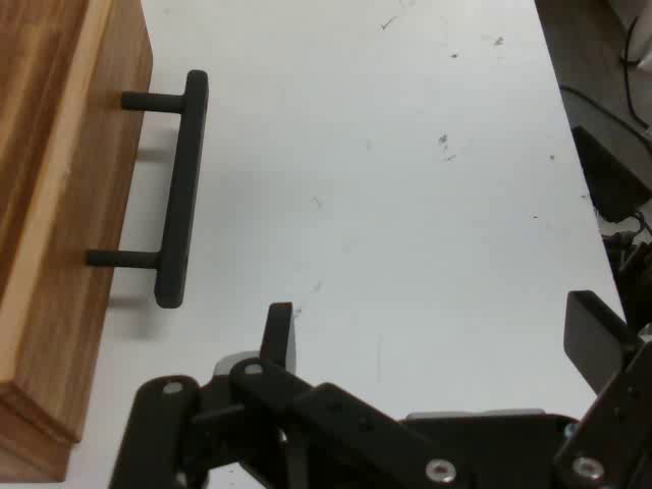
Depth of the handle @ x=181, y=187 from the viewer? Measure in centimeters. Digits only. 37.9
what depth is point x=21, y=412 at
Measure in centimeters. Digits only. 27.7
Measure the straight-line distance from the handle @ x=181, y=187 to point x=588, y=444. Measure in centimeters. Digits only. 31.6
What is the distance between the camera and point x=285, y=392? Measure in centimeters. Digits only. 12.5
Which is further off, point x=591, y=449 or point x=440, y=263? point x=440, y=263
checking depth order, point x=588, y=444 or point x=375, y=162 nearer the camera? point x=588, y=444
